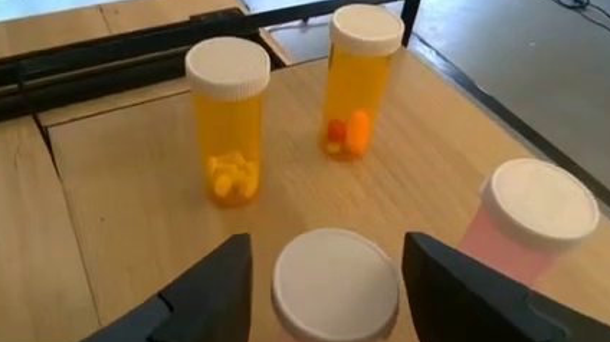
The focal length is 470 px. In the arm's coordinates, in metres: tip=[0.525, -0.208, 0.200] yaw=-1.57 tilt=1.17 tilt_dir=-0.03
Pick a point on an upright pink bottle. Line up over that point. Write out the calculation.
Upright pink bottle: at (334, 308)
Spot straight below the gripper: (336, 249)
Offset right in the picture: about -0.002 m
Offset up in the picture: about -0.019 m
Picture right, in the arm's axes = (cos(yaw), sin(yaw)) = (cos(-1.57), sin(-1.57)) = (0.001, -1.000)
Picture up, in the arm's axes = (-sin(yaw), cos(yaw)) = (1.000, 0.001)
Move = offset right * picture right + offset up * picture up = -0.002 * (0.001, -1.000) + (-0.019) * (1.000, 0.001) = (-0.019, 0.002) m
Target = tip + move = (0.525, -0.208) + (-0.019, 0.002) = (0.506, -0.206) m
Distance to move = sqrt((-0.019)^2 + 0.002^2) = 0.019 m
Lined up to begin with (within 0.02 m)? 0.019 < 0.02, so yes
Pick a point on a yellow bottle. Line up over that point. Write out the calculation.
Yellow bottle: at (228, 121)
Spot straight below the gripper: (336, 249)
Offset right in the picture: about -0.031 m
Offset up in the picture: about 0.058 m
Picture right, in the arm's axes = (cos(yaw), sin(yaw)) = (cos(-1.57), sin(-1.57)) = (0.001, -1.000)
Picture up, in the arm's axes = (-sin(yaw), cos(yaw)) = (1.000, 0.001)
Move = offset right * picture right + offset up * picture up = -0.031 * (0.001, -1.000) + 0.058 * (1.000, 0.001) = (0.058, 0.031) m
Target = tip + move = (0.525, -0.208) + (0.058, 0.031) = (0.583, -0.177) m
Distance to move = sqrt(0.058^2 + 0.031^2) = 0.066 m
Lined up to begin with (within 0.02 m)? 0.066 >= 0.02, so no
